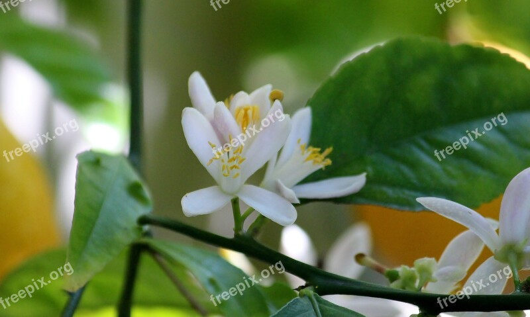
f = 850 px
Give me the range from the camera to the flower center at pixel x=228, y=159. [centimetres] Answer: about 21 cm
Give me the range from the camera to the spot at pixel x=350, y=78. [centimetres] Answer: about 24 cm
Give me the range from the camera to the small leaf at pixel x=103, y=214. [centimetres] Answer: about 21 cm
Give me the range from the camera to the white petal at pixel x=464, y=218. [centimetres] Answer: about 20 cm
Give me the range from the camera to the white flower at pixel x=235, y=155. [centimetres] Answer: about 21 cm
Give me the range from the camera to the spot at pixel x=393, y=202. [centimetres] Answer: about 23 cm
